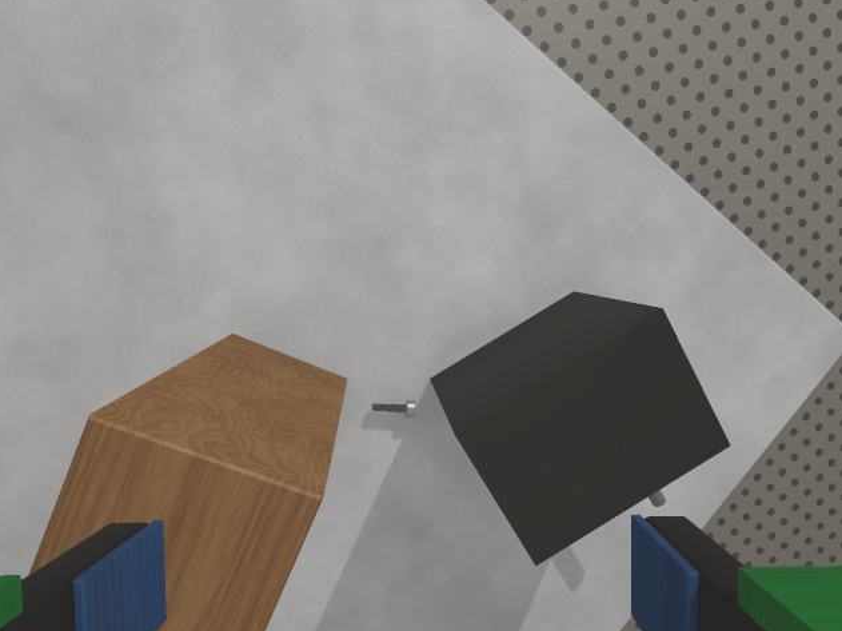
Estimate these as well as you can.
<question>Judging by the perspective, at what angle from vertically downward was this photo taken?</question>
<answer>roughly 9 deg</answer>
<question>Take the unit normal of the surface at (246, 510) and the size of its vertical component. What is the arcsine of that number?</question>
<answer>roughly 90 deg</answer>
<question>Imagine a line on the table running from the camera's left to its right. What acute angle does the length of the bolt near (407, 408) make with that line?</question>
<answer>roughly 5 deg</answer>
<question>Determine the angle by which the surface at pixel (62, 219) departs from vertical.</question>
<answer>roughly 90 deg</answer>
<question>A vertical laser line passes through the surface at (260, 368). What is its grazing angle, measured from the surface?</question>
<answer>roughly 0 deg</answer>
